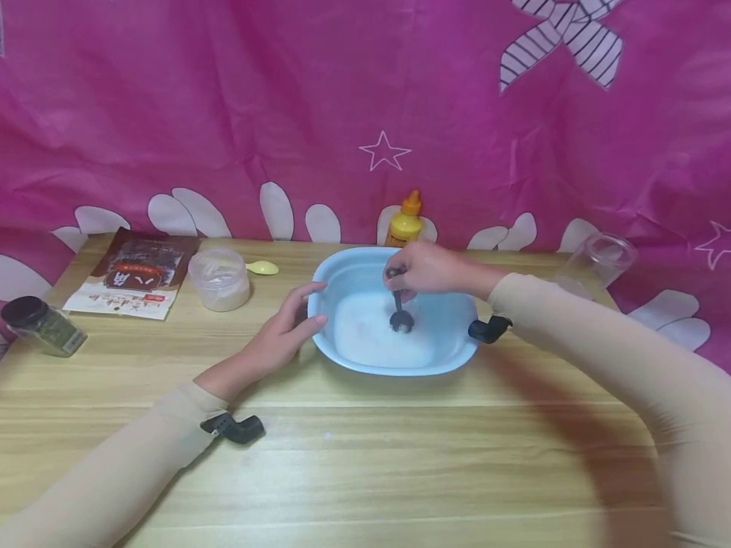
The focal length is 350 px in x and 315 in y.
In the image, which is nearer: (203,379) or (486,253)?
(203,379)

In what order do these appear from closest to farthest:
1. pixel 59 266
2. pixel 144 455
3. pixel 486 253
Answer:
pixel 144 455
pixel 59 266
pixel 486 253

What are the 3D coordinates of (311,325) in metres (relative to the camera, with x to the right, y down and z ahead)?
(-0.072, 0.076, 0.468)

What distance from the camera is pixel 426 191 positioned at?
59.2 cm

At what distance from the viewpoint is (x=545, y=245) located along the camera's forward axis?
739 millimetres

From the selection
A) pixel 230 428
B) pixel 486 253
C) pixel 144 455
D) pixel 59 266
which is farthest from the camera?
pixel 486 253

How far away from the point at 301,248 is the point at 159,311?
0.278 metres

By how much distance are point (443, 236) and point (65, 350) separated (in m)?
0.653

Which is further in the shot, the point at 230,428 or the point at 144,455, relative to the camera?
the point at 230,428

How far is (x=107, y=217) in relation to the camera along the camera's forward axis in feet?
1.963

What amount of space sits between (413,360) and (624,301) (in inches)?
18.03

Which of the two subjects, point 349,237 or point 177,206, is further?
point 349,237

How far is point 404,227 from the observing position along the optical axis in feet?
2.095

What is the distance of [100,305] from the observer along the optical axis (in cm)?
53.9

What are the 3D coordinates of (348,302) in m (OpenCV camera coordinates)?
(-0.030, 0.056, 0.613)

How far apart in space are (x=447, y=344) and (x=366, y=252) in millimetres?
209

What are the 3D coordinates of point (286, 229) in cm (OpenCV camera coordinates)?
(-15.5, -9.7, 69.4)

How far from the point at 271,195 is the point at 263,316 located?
23.5 cm

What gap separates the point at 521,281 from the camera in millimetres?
397

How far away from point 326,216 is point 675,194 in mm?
545

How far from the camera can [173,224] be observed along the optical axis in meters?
0.635

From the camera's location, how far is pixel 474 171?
1.721ft

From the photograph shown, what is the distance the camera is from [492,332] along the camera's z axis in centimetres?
45.1
